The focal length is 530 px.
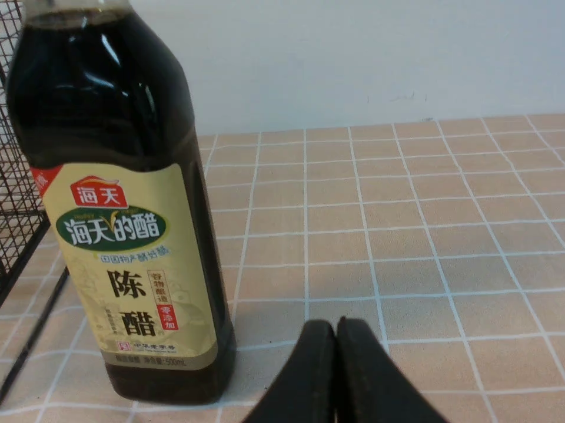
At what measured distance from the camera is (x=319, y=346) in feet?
0.324

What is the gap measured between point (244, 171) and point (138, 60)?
1.098ft

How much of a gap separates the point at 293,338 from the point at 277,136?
0.965 ft

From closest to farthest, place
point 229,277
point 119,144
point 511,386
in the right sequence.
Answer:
1. point 119,144
2. point 511,386
3. point 229,277

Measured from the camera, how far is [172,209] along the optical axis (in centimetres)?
22.3

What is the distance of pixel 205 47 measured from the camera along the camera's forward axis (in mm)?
550

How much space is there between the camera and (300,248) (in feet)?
1.357

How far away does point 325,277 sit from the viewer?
0.383 meters

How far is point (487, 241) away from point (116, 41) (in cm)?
30.1

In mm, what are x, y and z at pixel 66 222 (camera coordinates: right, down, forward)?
(-89, 5, 228)

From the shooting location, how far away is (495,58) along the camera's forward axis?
0.526m

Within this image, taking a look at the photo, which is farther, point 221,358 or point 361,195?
point 361,195

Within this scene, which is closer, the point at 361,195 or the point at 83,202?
the point at 83,202

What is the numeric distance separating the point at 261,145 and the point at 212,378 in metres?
0.323

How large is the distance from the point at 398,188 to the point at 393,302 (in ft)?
0.466

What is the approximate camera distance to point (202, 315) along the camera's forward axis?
0.262m

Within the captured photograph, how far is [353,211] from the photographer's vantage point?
0.447 meters

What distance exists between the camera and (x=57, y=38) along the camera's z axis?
18.9 centimetres

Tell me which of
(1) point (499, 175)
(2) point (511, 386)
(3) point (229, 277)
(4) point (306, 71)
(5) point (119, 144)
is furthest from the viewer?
(4) point (306, 71)

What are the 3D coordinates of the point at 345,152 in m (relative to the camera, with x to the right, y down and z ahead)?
(0.063, -0.059, 0.533)

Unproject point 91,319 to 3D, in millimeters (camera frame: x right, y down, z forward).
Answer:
(-92, 52, 264)

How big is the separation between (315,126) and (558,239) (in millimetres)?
289

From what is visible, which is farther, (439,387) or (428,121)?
(428,121)
